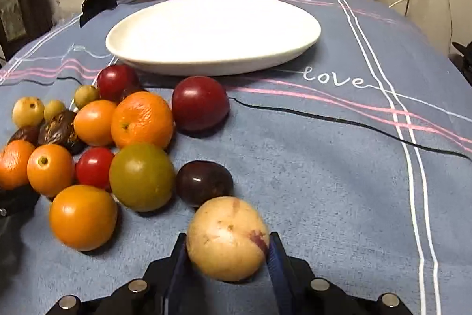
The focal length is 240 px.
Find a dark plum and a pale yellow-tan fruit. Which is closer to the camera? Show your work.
Dark plum: pixel (204, 183), depth ~ 12.2 cm
Pale yellow-tan fruit: pixel (228, 238), depth ~ 10.2 cm
Depths: 10.2 < 12.2
Answer: pale yellow-tan fruit
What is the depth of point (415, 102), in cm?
18.1
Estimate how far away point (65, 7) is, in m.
0.975
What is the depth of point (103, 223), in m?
0.110
